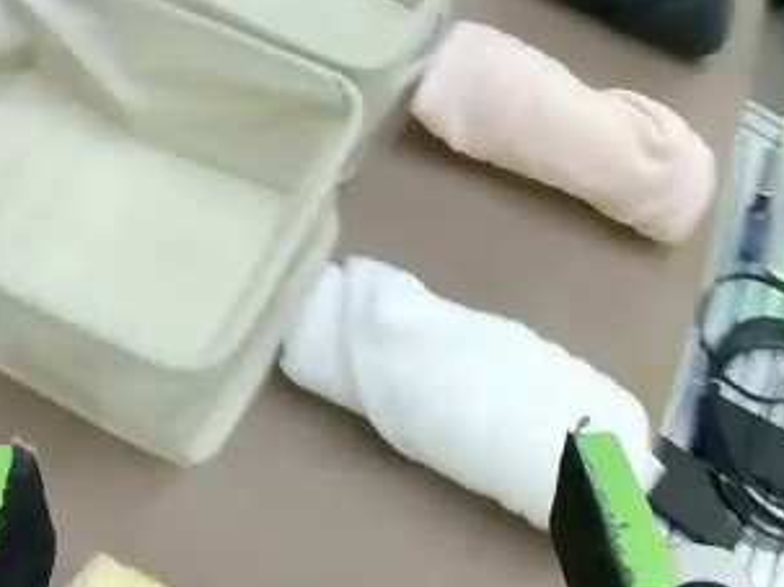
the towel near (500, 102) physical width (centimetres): 7.8
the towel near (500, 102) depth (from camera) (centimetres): 65.5
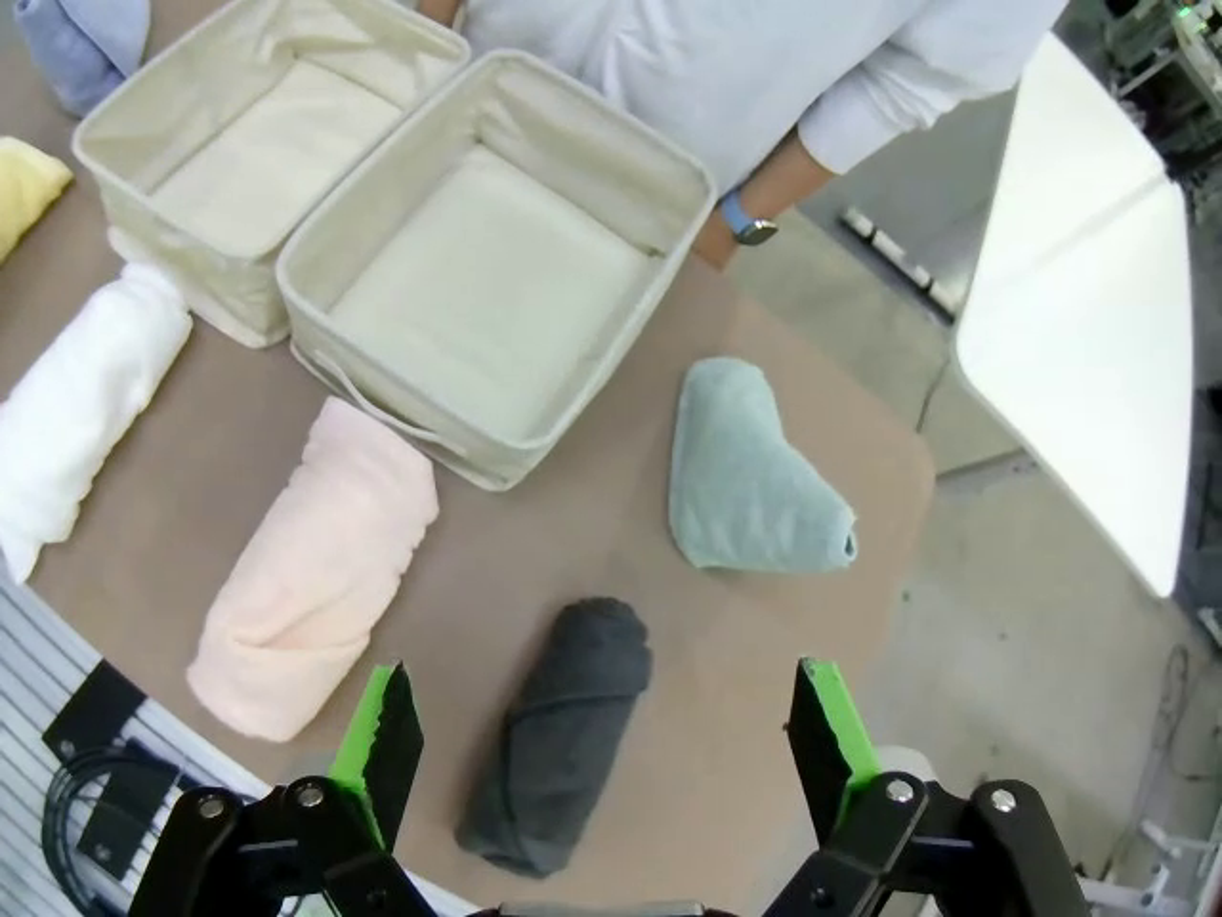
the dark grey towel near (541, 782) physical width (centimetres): 8.2
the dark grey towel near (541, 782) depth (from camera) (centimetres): 44.0
